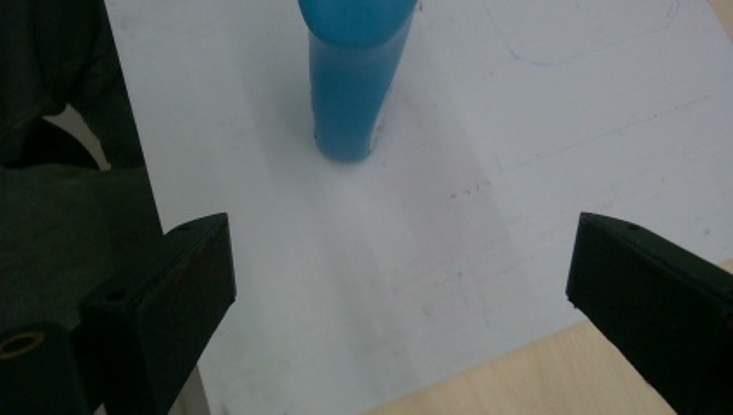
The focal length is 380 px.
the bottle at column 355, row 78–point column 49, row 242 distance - 14in
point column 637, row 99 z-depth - 12in
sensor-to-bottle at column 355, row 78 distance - 7in
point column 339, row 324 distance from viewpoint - 10in
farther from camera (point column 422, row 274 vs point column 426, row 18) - point column 426, row 18
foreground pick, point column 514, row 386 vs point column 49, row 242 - point column 514, row 386
